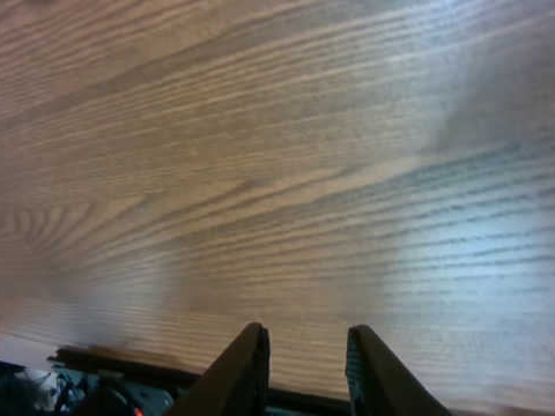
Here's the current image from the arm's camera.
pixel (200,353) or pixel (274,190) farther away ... pixel (200,353)
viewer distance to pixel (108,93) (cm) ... 28.4
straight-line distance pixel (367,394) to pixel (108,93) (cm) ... 28.2
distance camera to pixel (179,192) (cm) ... 29.5
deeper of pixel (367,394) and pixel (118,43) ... pixel (118,43)
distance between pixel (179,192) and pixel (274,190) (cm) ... 8.5
